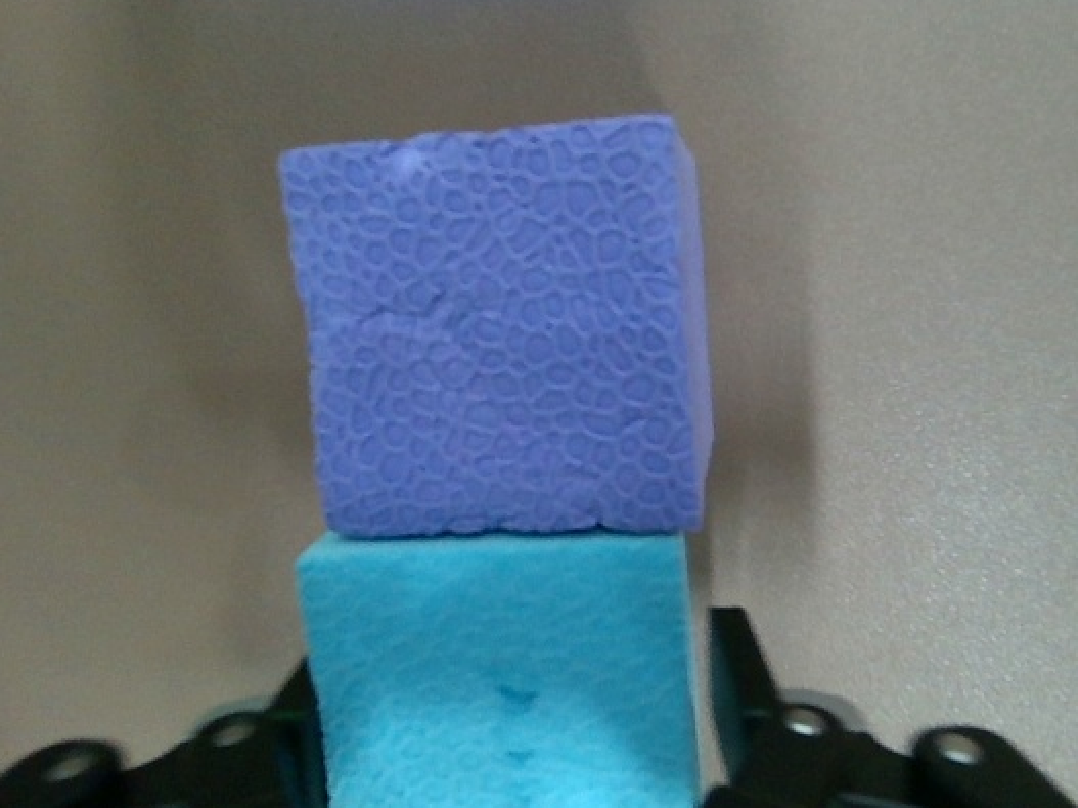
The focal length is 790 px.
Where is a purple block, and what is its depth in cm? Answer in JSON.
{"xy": [500, 285], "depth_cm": 10.7}
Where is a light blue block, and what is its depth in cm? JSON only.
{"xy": [504, 688], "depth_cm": 11.4}
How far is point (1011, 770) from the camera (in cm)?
9.9
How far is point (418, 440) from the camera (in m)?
0.112
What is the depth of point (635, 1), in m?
0.161
